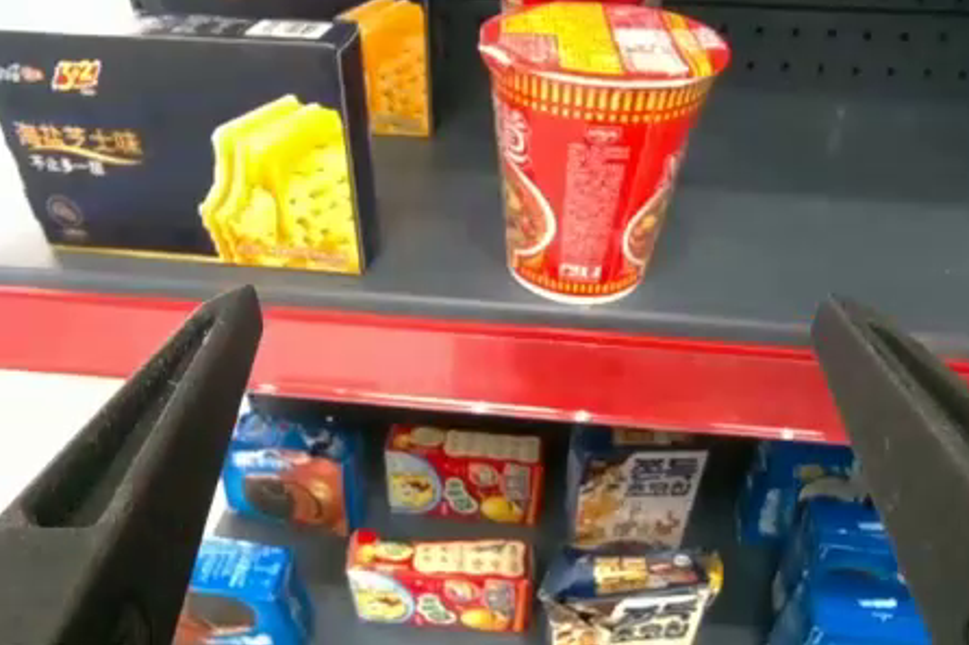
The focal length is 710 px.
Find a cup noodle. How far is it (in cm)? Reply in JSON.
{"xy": [602, 70], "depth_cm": 22.7}
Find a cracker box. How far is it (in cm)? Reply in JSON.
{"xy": [439, 583], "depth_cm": 53.8}
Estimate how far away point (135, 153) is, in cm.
27.0
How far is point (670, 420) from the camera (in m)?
0.293
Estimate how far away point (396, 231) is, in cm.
32.4
